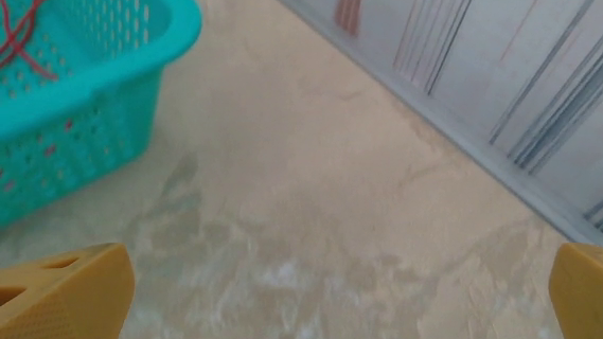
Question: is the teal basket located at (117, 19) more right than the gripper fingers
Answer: No.

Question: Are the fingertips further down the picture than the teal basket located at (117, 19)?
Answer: Yes.

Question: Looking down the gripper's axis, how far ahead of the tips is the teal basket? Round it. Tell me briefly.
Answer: 18cm along the approach axis.

